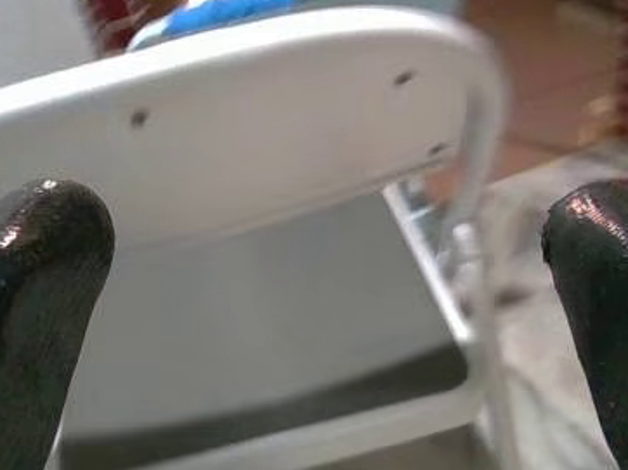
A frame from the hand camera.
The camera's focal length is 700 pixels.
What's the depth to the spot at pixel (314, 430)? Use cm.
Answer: 54.7
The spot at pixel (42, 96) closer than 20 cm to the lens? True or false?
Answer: False
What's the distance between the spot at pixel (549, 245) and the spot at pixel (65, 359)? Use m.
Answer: 0.068
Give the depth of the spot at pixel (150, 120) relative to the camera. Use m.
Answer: 0.328
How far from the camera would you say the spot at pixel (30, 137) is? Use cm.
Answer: 32.1
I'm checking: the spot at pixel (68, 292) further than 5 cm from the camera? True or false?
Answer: True
